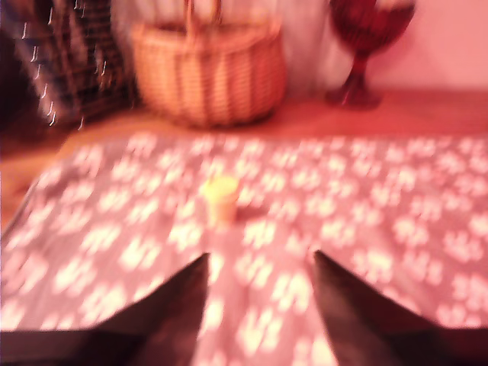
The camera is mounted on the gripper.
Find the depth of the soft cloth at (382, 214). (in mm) Approximately 349 mm
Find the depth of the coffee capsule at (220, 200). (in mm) Approximately 308 mm
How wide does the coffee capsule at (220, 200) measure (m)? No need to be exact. Approximately 0.03 m
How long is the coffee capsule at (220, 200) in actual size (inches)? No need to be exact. Approximately 2 in
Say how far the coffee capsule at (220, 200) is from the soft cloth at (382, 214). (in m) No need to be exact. Approximately 0.17 m
